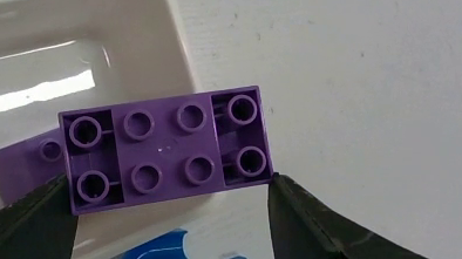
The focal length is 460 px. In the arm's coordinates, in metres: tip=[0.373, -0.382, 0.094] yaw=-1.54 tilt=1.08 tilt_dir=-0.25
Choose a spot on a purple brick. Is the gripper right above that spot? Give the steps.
Purple brick: at (157, 150)
Spot straight below the gripper: (180, 184)
Error right in the picture: about -0.011 m
Error up in the picture: about 0.010 m
Picture right, in the arm's axes = (cos(yaw), sin(yaw)) = (cos(-1.54), sin(-1.54)) = (0.031, -1.000)
Picture up, in the arm's axes = (-sin(yaw), cos(yaw)) = (1.000, 0.031)
Move = error right * picture right + error up * picture up = -0.011 * (0.031, -1.000) + 0.010 * (1.000, 0.031) = (0.010, 0.011) m
New position = tip + move = (0.373, -0.382) + (0.010, 0.011) = (0.383, -0.371) m
Distance to move = sqrt(0.010^2 + 0.011^2) = 0.015 m
Lined up (within 0.02 m)? 0.015 < 0.02, so yes
